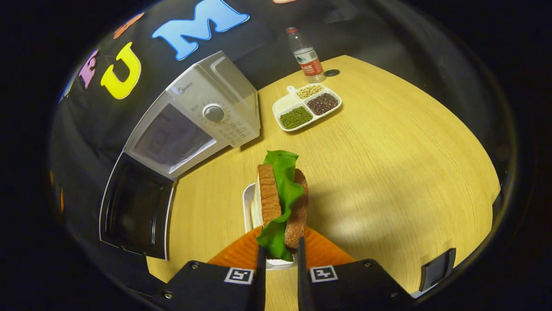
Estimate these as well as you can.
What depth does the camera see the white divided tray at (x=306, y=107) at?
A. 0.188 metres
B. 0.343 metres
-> B
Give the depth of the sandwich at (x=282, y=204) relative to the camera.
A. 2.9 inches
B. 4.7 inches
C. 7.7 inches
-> B
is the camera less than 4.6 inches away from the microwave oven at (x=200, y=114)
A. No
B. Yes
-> A
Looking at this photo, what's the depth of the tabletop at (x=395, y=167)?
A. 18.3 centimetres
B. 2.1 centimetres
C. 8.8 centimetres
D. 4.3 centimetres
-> A
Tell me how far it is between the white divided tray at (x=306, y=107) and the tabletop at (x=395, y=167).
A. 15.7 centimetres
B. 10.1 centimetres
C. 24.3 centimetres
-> C
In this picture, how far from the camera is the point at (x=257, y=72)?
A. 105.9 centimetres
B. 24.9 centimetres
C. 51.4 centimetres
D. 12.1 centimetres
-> C
